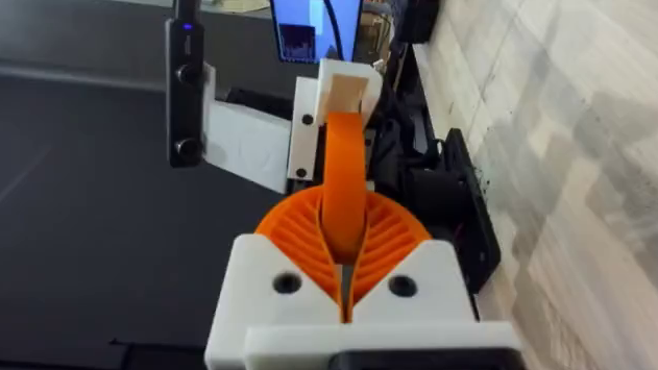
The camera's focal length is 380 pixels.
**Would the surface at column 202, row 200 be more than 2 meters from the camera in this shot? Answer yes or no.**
yes

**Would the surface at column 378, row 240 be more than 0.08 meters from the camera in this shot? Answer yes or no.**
yes

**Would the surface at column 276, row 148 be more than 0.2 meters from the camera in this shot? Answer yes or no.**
yes

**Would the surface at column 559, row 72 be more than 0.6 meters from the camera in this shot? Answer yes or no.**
no

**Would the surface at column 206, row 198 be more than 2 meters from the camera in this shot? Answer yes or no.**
yes

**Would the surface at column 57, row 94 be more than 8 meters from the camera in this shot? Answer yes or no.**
no

